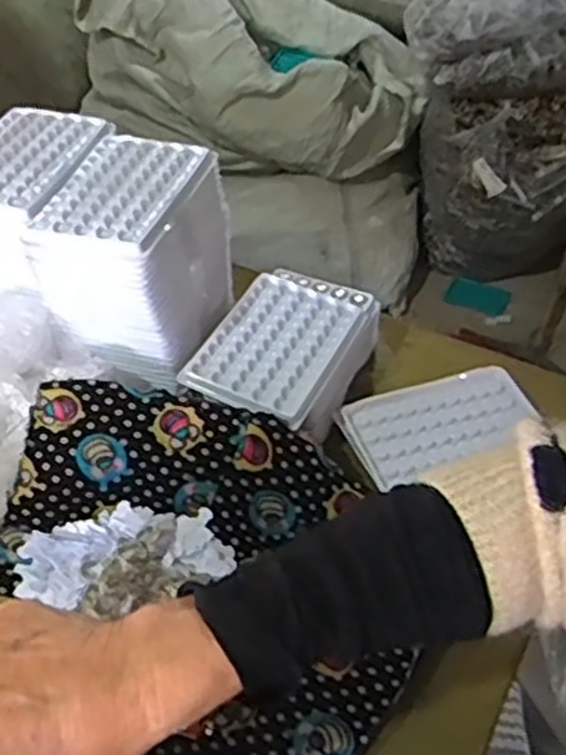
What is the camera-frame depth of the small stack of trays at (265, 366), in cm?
60.5
